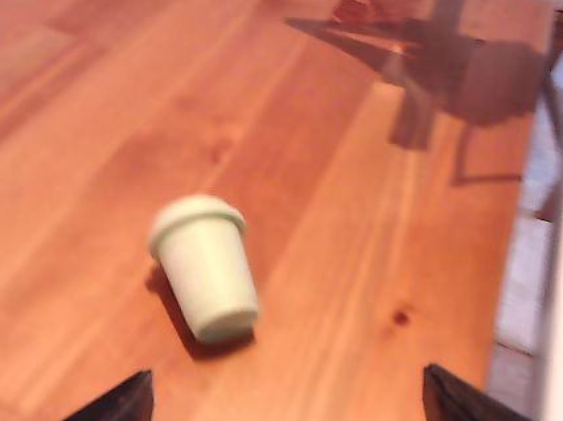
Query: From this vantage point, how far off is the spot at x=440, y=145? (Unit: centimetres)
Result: About 31.1 centimetres.
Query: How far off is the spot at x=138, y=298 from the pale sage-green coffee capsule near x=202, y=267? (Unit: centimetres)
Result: About 3.7 centimetres.
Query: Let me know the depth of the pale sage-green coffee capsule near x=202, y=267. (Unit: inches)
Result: About 7.9 inches.
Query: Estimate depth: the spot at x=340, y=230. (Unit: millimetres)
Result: About 259 millimetres.
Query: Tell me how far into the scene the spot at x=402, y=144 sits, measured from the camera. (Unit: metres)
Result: About 0.308 metres.
